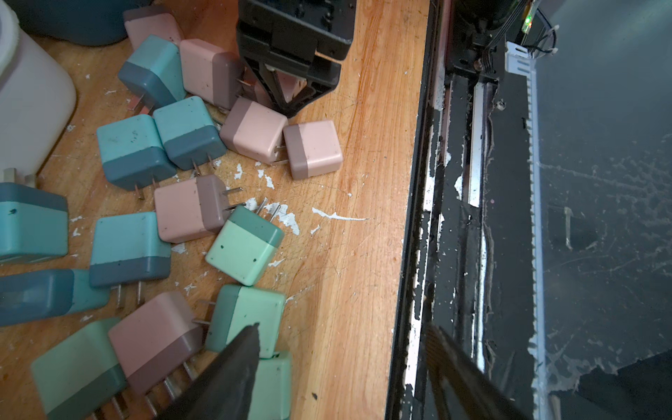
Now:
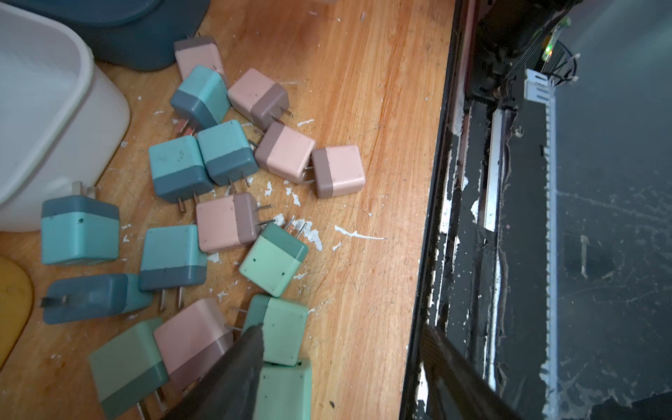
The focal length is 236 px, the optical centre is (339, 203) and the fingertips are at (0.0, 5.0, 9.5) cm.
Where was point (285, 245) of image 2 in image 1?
[257, 229]
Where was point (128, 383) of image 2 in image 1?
[78, 391]
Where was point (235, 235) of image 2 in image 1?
[199, 220]
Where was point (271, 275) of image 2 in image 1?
[241, 262]
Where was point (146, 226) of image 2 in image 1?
[99, 217]
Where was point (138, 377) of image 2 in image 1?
[91, 383]
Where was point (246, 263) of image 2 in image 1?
[213, 251]
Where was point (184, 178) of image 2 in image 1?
[140, 161]
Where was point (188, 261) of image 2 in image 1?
[146, 252]
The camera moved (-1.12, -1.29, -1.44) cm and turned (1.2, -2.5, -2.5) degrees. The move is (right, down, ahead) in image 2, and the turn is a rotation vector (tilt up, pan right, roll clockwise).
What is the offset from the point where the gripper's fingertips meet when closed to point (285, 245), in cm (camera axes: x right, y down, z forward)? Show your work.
Match in image 1: (257, 229)
Lens distortion: small
With the camera's turn undone = (257, 229) rotated by (-1.2, 2.5, 2.5) degrees = (267, 230)
Parallax in x = 267 - 285 = -18 px
Pixels from centre = 267 - 339 = -72 px
Depth = (focal length * move right - pixels from centre * move ahead) / parallax = (236 * (-1.12) - (-72) * (-1.44)) / (-18) = (-264.32 - 103.68) / (-18) = -368 / (-18) = 20.4 cm
Right of the camera ~ -4.7 cm
Down from the camera ~ 3.4 cm
Offset = (right, down, depth) - fingertips = (-4.7, 3.4, 20.4) - (0.0, 5.0, 9.5) = (-4.7, -1.6, 10.9) cm
Between the fingers? no
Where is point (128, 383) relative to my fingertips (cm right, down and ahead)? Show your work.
Match in image 1: (78, 391)
Lens distortion: small
With the camera's turn undone = (78, 391) rotated by (-1.2, 2.5, 2.5) degrees = (88, 379)
Parallax in x = 88 - 128 = -40 px
Pixels from centre = 88 - 339 = -251 px
Depth = (focal length * move right - pixels from centre * move ahead) / parallax = (236 * (-1.12) - (-251) * (-1.44)) / (-40) = (-264.32 - 361.44) / (-40) = -625.76 / (-40) = 15.6 cm
Right of the camera ~ -14.1 cm
Down from the camera ~ 11.2 cm
Offset = (right, down, depth) - fingertips = (-14.1, 11.2, 15.6) - (0.0, 5.0, 9.5) = (-14.1, 6.2, 6.1) cm
Between the fingers? no
